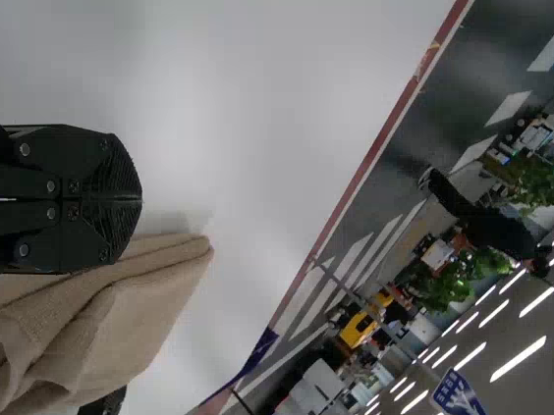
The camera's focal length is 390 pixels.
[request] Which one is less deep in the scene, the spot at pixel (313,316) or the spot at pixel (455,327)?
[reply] spot at pixel (313,316)
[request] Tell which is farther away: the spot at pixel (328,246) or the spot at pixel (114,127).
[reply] spot at pixel (328,246)
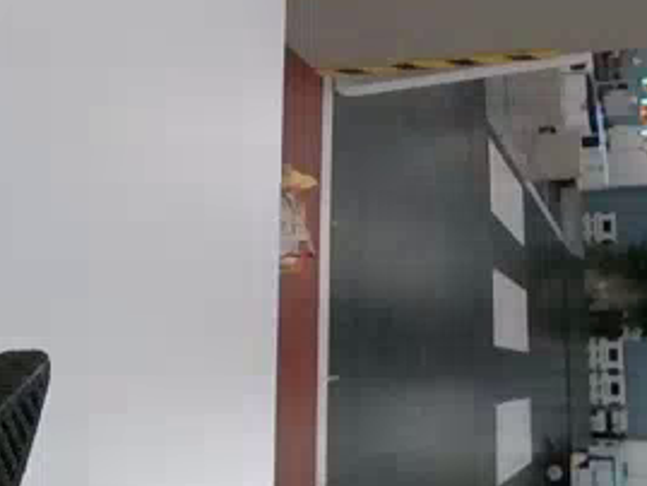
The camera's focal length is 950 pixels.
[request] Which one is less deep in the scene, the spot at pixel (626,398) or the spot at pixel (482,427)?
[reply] spot at pixel (482,427)
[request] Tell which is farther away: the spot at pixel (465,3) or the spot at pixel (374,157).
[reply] spot at pixel (374,157)
